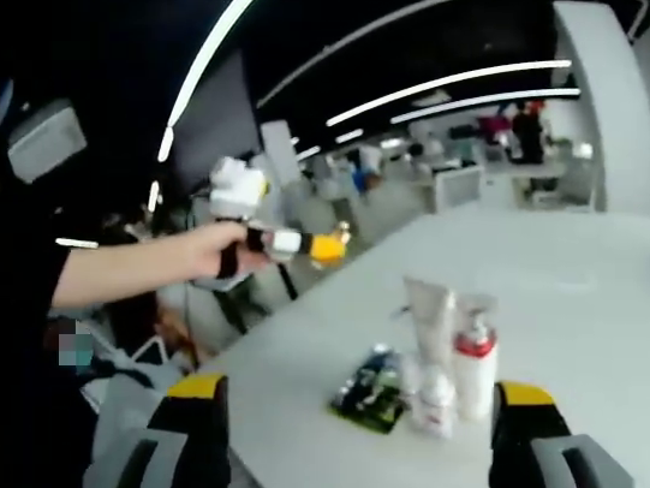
The spot at pixel (270, 433) is how far from the camera?
Answer:
11.7 inches
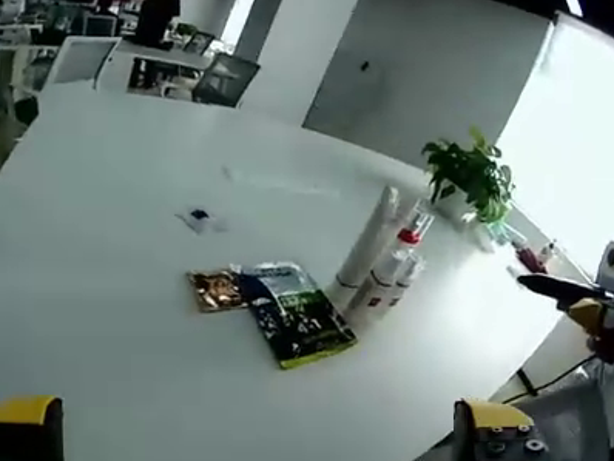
The spot at pixel (232, 90) is how far from the camera?
Answer:
84.4 inches
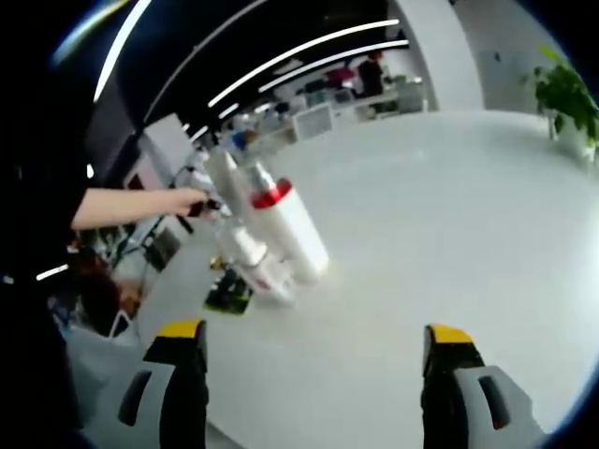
The spot at pixel (207, 278) is how far from the camera?
Answer:
14.2 inches
